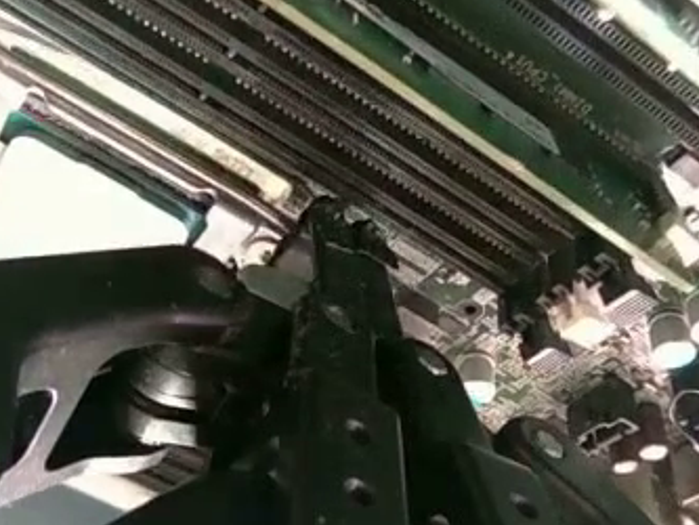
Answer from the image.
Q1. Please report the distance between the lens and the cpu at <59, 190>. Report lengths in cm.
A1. 15.8

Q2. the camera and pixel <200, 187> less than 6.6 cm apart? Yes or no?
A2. no

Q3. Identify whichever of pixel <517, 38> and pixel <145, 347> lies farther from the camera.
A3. pixel <517, 38>

